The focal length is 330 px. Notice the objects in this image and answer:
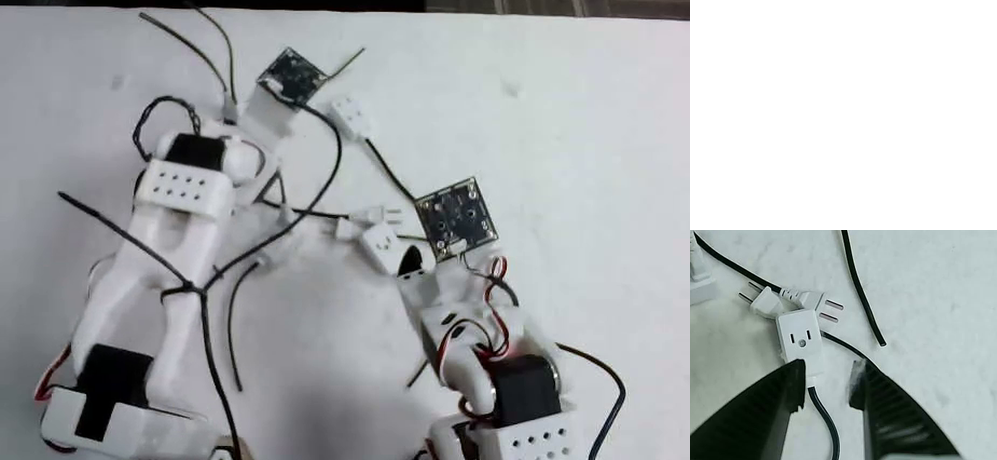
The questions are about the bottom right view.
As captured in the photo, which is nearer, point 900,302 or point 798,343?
point 798,343

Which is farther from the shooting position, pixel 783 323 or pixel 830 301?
pixel 830 301

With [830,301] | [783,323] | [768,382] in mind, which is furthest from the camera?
[830,301]

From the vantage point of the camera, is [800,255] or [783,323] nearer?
[783,323]

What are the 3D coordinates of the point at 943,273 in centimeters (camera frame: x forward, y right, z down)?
(30.5, 9.3, -6.7)

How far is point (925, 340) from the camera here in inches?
11.03

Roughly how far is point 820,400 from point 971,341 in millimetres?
141

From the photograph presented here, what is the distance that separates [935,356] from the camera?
10.92 inches

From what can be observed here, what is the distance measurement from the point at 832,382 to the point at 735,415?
0.158 meters

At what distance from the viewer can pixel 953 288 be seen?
11.87 inches

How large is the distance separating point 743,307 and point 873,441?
20.1cm

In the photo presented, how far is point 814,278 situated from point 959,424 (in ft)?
0.546

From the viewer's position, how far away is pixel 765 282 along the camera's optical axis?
267 mm

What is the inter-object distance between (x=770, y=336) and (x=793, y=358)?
36mm

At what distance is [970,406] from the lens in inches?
10.59

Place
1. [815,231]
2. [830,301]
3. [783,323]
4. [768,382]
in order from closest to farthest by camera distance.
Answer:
[768,382], [783,323], [830,301], [815,231]

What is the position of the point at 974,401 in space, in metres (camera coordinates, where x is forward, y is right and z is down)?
(0.271, 0.104, 0.045)

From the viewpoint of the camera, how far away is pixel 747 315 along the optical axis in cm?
25.9

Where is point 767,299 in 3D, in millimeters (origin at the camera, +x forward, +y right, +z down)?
(254, -60, -36)

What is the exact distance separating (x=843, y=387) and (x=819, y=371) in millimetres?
28

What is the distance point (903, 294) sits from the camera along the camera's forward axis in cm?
29.1

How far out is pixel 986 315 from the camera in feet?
0.978

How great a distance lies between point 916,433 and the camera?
0.094 metres
